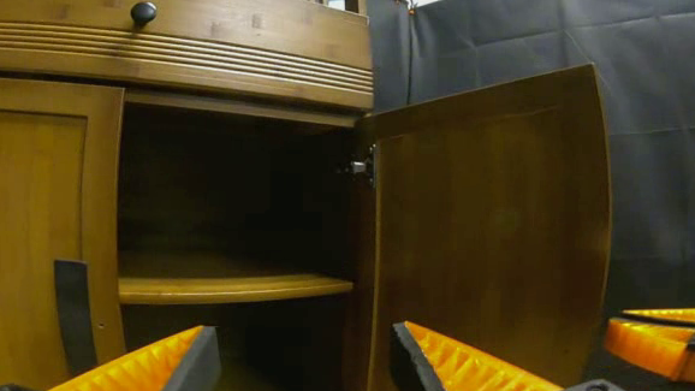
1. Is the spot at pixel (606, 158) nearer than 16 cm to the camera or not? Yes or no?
No.
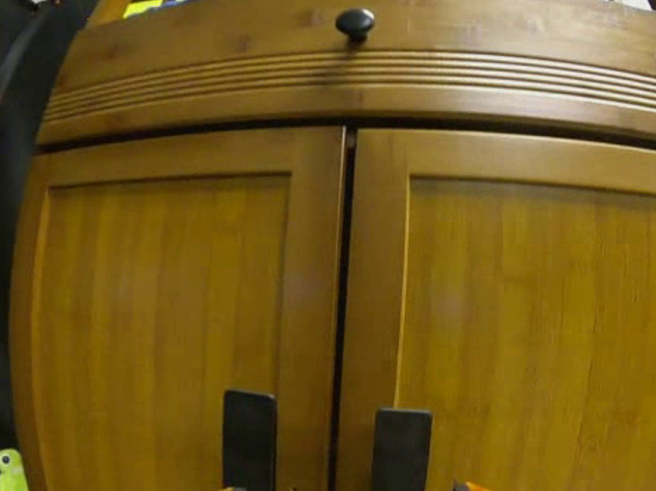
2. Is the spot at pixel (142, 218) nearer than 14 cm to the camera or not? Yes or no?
No.
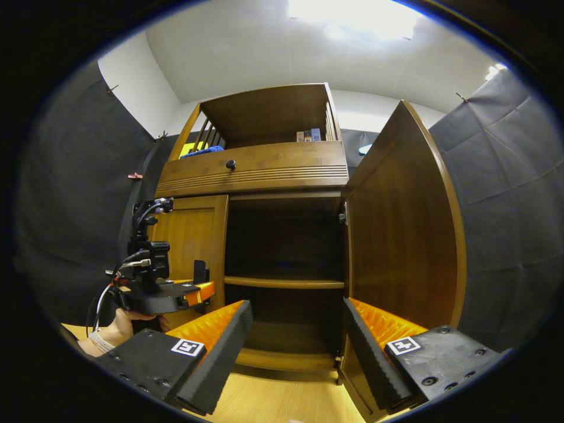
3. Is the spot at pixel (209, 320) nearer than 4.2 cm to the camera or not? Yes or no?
No.
